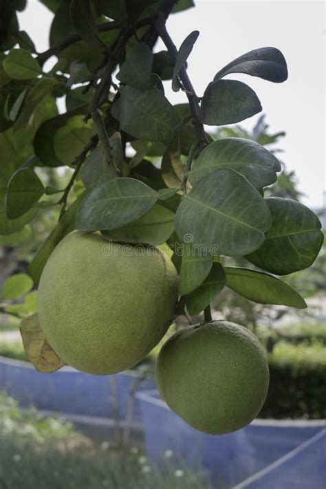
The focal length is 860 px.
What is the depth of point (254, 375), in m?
1.010
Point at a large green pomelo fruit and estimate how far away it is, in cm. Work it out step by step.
Pixel: (104, 301)
Edges: (48, 341), (169, 258)
Apparent size = √((169 − 48)² + (341 − 258)²) = 147 px
Physical size ≈ 16.2 cm
Depth = focal length × physical size / apparent size = 860 × 16.2 / 147 = 94.8 cm
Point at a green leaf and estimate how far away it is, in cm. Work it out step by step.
Pixel: (223, 214)
Edges: (179, 205), (268, 224)
Apparent size = √((268 − 179)² + (224 − 205)²) = 91 px
Physical size ≈ 8.7 cm
Depth = focal length × physical size / apparent size = 860 × 8.7 / 91 = 82.2 cm
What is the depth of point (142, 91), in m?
1.004
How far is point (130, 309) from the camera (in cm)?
94.4
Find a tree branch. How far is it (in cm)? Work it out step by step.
Pixel: (182, 75)
Edges: (163, 1), (205, 144)
Apparent size = √((205 − 163)² + (144 − 1)²) = 149 px
Physical size ≈ 16.8 cm
Depth = focal length × physical size / apparent size = 860 × 16.8 / 149 = 97.0 cm
